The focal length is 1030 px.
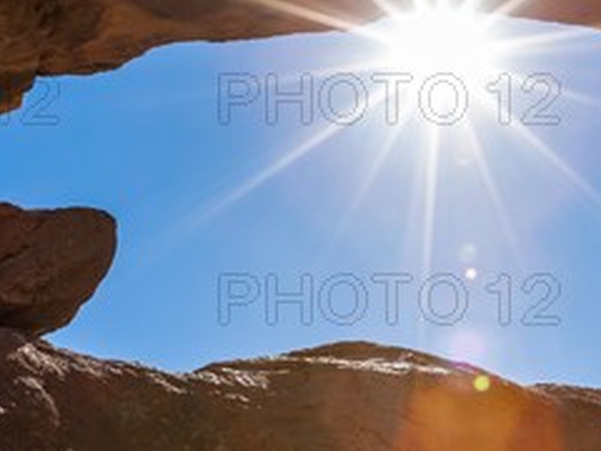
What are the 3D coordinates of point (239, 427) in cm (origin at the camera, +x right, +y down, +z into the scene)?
(-27, 92, 489)

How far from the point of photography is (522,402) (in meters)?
5.37

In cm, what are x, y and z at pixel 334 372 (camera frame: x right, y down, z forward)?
(19, 77, 548)

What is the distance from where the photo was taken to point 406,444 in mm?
5060

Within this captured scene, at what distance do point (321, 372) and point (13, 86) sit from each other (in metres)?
2.37

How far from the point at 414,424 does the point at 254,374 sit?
2.83 feet

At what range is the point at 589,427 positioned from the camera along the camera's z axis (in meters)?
5.39

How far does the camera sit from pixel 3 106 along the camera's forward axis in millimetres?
6265

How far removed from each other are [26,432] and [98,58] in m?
2.39

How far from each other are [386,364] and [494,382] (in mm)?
608

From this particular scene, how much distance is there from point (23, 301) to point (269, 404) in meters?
1.39

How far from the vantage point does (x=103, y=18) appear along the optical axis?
217 inches

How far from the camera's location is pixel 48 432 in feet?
14.6

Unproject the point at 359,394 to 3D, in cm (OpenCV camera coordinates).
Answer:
(31, 86, 532)

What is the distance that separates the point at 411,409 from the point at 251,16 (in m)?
2.38

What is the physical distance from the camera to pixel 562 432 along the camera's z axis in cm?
528

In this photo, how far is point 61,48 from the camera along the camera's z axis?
5.72m

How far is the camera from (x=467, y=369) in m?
5.67
